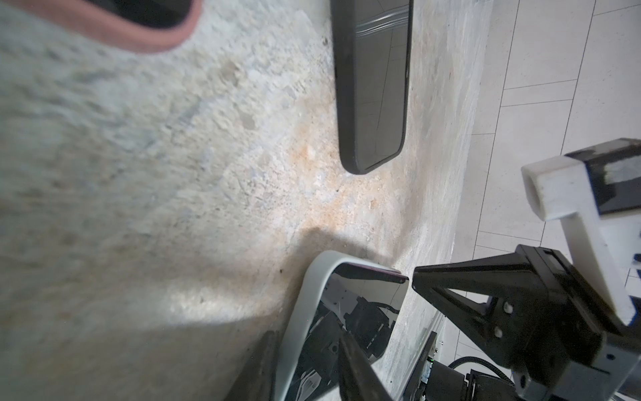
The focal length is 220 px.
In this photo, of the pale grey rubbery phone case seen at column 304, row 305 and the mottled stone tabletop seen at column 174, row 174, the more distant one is the pale grey rubbery phone case.
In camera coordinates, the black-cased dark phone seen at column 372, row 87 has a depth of 11.6 centimeters.
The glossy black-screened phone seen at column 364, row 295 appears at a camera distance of 13.1 centimeters.
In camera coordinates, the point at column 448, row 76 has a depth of 28.0 centimeters.
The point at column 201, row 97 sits 6.2 centimeters from the camera.
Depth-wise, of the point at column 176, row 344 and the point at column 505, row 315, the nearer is the point at column 176, row 344.
